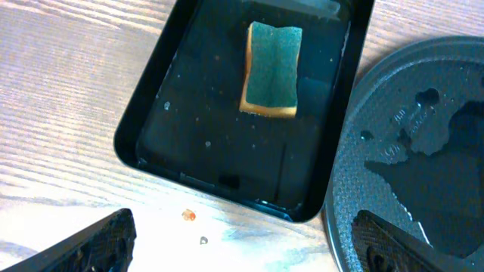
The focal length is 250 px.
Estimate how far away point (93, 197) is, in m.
0.230
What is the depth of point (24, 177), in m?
0.229
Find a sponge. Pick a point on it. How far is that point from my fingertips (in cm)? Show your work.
Where the fingertips would meet: at (241, 223), depth ≈ 9.5 cm
Sponge: at (269, 91), depth ≈ 23.5 cm
Ahead = object depth - fingertip depth = 23.5 - 9.5 = 14.0 cm
Right of the fingertips ≈ 2.5 cm
Down from the fingertips ≈ -7.6 cm
Distance = √(ahead² + right² + down²) = √(14.0² + 2.5² + (-7.6)²) = 16.1 cm
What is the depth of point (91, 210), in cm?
22.8
